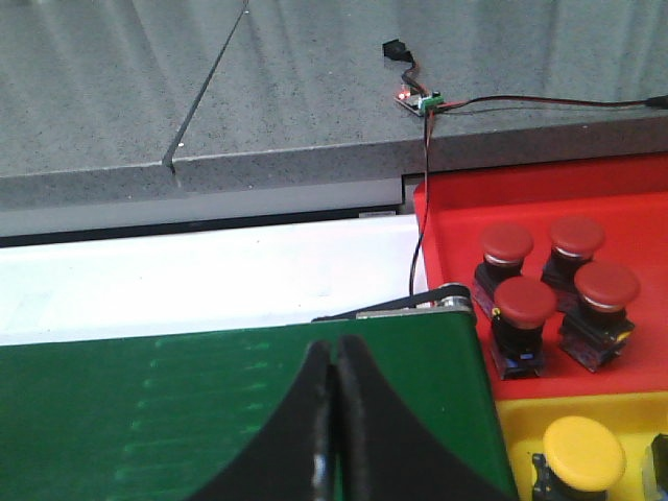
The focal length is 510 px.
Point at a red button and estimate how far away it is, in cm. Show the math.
Pixel: (525, 302)
Opposite edges: (505, 280), (544, 320)
Apparent span = √((544 - 505)² + (320 - 280)²) = 56 px
Real span ≈ 3.5 cm
Distance from the camera = focal length × real span / apparent span = 510 × 3.5 / 56 = 31.9 cm
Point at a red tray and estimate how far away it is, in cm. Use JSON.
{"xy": [620, 192], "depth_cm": 50.5}
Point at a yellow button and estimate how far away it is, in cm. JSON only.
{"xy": [586, 456], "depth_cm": 25.4}
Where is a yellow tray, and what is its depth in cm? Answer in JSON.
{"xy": [634, 416], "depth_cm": 32.8}
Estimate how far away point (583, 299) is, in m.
0.341
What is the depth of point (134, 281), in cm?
51.3
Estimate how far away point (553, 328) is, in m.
0.402
